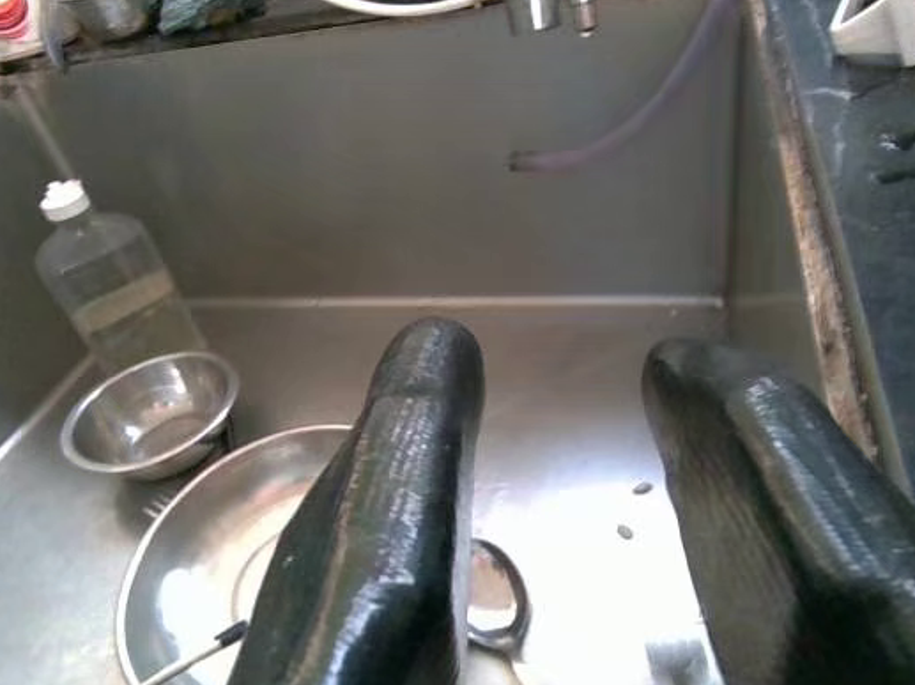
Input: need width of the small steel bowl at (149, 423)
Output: roughly 11.3 cm
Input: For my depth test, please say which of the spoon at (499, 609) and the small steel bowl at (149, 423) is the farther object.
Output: the small steel bowl
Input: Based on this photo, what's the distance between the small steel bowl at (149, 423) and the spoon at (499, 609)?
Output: roughly 27.9 cm
